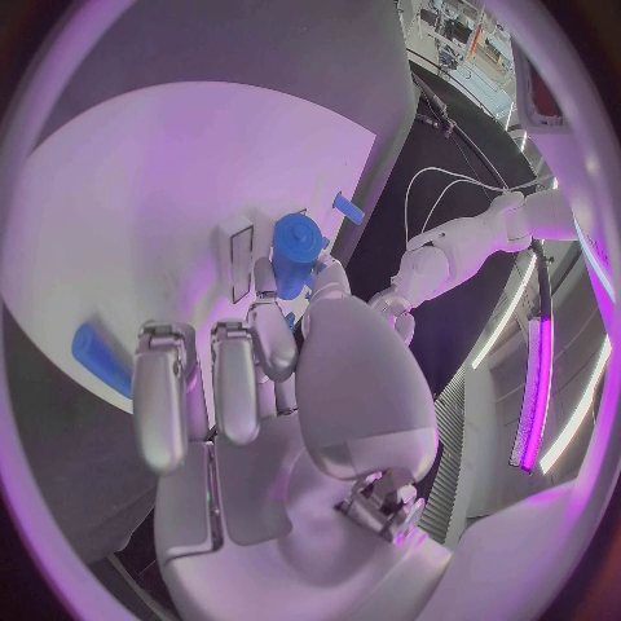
[request] Give me the direct distance from the spot at (387, 203) to the spot at (192, 217). I need it in cm. No need to be exact. Digits only.
[reply] 75
[request] How far away does the spot at (274, 117) sit from the point where this was shot (cm)? No need to be exact. Digits only.
[reply] 8
[request] what's the real distance the spot at (274, 117) to the spot at (422, 296)
I need it in cm. No need to be exact. Digits only.
[reply] 35
[request] Please tell me the depth of the spot at (422, 296) as seen from the camera. I need it in cm. No need to be exact. Digits only.
[reply] 30
[request] Where along the depth axis is the spot at (192, 217), counting from the camera (cm)? No need to be exact. Digits only.
[reply] 8
[request] If you measured straight from the spot at (333, 115) to the spot at (456, 228) with a ruler, what would you get (cm)? No need to be exact. Digits only.
[reply] 33
